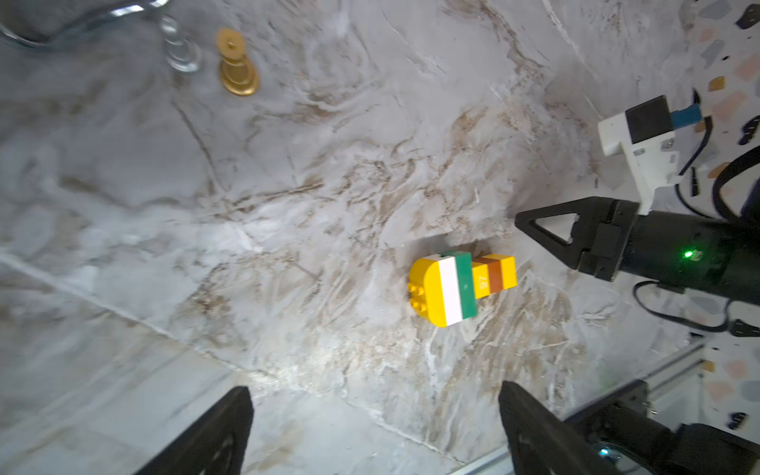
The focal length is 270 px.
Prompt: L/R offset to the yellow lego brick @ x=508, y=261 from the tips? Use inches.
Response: 5.8 in right

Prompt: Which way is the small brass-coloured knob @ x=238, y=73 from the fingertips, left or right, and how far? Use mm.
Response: 103 mm left

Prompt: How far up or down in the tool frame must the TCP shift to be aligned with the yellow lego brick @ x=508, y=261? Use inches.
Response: 2.3 in down

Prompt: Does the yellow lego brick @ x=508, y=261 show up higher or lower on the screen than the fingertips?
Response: higher

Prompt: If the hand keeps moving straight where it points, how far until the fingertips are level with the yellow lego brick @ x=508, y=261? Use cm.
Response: 19.3 cm

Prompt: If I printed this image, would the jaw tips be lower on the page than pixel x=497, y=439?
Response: no

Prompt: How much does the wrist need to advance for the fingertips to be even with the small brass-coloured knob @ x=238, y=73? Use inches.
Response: 6.8 in

